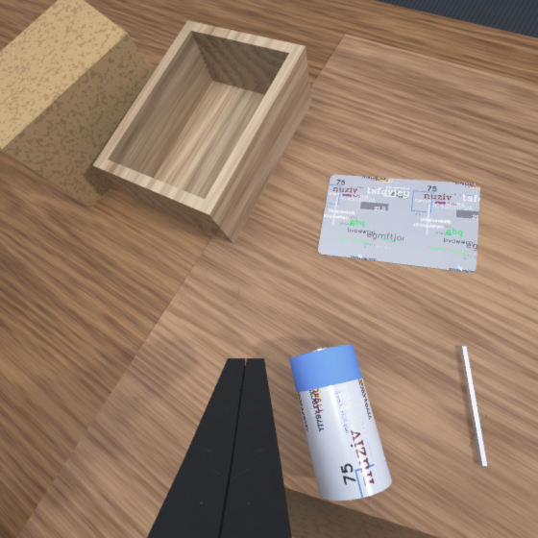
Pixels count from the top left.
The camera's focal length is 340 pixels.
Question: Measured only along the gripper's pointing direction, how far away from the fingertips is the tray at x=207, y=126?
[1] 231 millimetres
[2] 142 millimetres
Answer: [2]

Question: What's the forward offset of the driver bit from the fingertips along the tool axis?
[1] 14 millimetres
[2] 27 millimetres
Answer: [1]

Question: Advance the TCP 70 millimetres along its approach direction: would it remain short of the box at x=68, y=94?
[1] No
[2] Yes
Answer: [2]

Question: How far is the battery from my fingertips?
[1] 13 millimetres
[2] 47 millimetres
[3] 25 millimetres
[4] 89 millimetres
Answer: [2]

